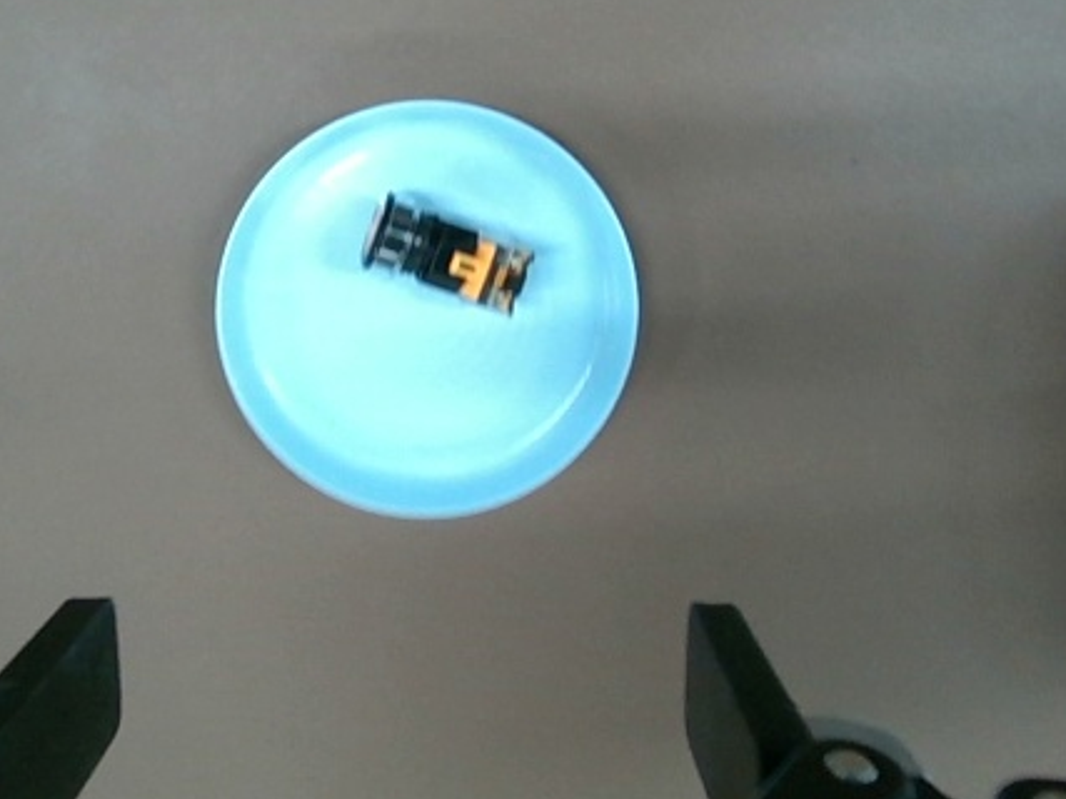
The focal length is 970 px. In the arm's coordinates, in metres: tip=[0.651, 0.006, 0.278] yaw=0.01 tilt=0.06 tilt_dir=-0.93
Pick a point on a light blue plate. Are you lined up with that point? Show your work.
Light blue plate: pixel (418, 403)
Where the gripper would land: (419, 347)
Offset right in the picture ≈ -0.001 m
Offset up in the picture ≈ -0.026 m
Picture right, in the arm's axes = (cos(yaw), sin(yaw)) = (cos(0.01), sin(0.01)) = (1.000, 0.010)
Picture up, in the arm's axes = (-sin(yaw), cos(yaw)) = (-0.010, 1.000)
Move = offset right · picture right + offset up · picture up = -0.001 · (1.000, 0.010) + (-0.026) · (-0.010, 1.000) = (-0.001, -0.026) m
New position = tip + move = (0.651, 0.006) + (-0.001, -0.026) = (0.650, -0.020) m
Distance to move = √((-0.001)² + (-0.026)²) = 0.026 m
Lined up (within 0.02 m)? 0.026 ≥ 0.02, so no
